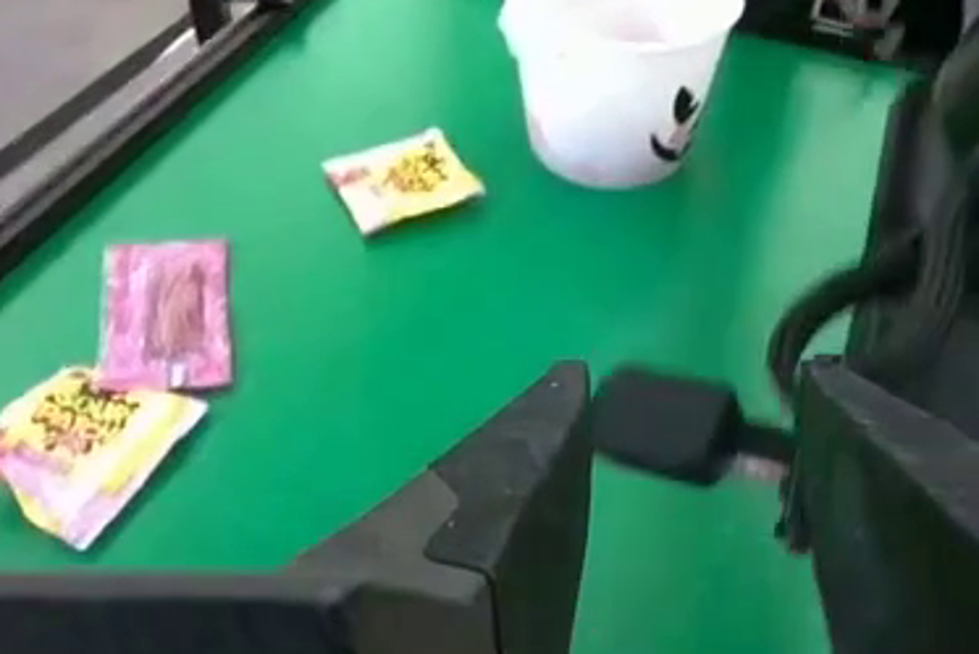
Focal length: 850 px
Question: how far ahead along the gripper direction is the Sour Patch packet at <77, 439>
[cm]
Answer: About 23.1 cm along the axis.

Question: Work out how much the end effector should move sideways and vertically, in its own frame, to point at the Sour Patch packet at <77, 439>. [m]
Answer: Go 0.256 m to the left and 0.156 m down.

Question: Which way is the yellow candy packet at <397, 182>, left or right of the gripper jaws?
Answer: Easy: left.

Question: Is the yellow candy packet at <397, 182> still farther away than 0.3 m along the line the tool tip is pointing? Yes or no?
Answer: Yes

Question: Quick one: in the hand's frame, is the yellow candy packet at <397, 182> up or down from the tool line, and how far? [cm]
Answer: Go 8.7 cm down.

